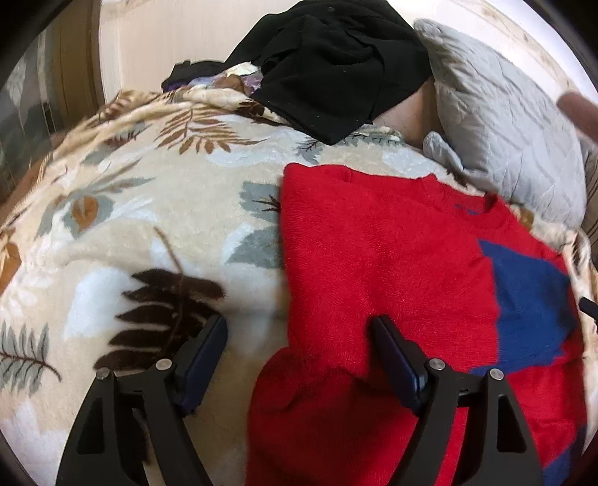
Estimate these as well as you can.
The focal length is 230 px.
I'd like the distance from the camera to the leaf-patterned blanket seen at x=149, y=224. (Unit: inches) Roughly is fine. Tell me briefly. The leaf-patterned blanket seen at x=149, y=224 is at a depth of 5 inches.
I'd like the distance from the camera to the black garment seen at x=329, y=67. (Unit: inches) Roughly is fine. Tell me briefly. The black garment seen at x=329, y=67 is at a depth of 11 inches.
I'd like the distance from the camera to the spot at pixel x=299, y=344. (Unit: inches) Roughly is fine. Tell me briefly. The spot at pixel x=299, y=344 is at a depth of 4 inches.
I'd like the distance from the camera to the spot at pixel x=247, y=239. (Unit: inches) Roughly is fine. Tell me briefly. The spot at pixel x=247, y=239 is at a depth of 6 inches.
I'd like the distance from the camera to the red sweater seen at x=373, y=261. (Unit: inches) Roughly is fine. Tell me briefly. The red sweater seen at x=373, y=261 is at a depth of 5 inches.
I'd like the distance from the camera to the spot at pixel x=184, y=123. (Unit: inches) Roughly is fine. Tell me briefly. The spot at pixel x=184, y=123 is at a depth of 10 inches.
